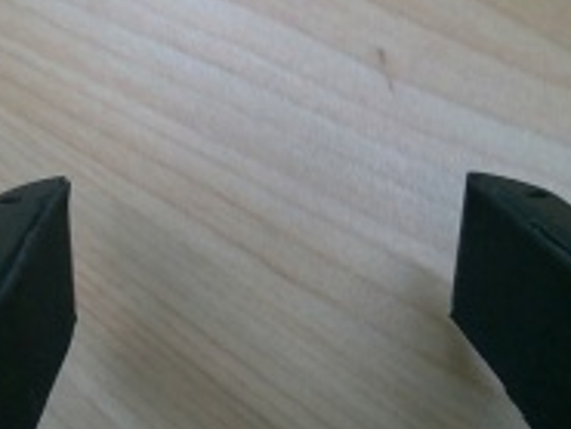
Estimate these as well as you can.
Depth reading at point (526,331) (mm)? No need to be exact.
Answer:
Around 83 mm.
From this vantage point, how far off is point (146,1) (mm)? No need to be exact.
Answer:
I'd estimate 138 mm.
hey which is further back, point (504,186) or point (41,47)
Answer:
Point (41,47) is more distant.
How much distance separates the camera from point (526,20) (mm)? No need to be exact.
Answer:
I'd say 136 mm.
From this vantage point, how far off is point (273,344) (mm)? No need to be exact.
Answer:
I'd estimate 114 mm.
